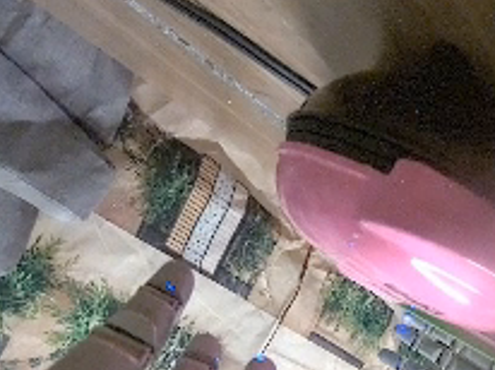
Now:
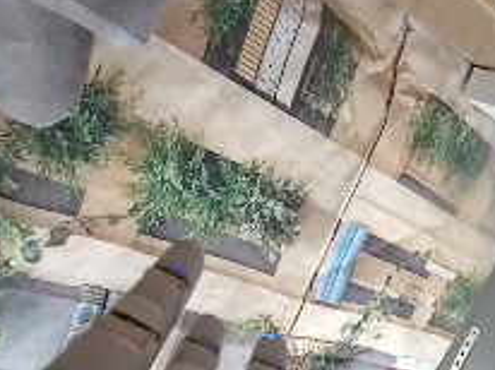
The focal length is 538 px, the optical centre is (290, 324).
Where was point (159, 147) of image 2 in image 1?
[87, 303]
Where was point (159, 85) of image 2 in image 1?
[94, 253]
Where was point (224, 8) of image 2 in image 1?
[160, 195]
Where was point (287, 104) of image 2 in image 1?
[210, 272]
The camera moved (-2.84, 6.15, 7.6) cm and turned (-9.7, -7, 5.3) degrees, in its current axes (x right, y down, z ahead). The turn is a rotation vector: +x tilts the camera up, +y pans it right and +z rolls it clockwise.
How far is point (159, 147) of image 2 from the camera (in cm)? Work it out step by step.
Same point in image 1: (87, 303)
Lens distortion: small, but non-square pixels can throw off triangulation
Depth ≈ 58.2 cm
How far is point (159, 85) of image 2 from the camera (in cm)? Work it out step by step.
Same point in image 1: (94, 253)
Lens distortion: small, but non-square pixels can throw off triangulation
Depth ≈ 55.2 cm
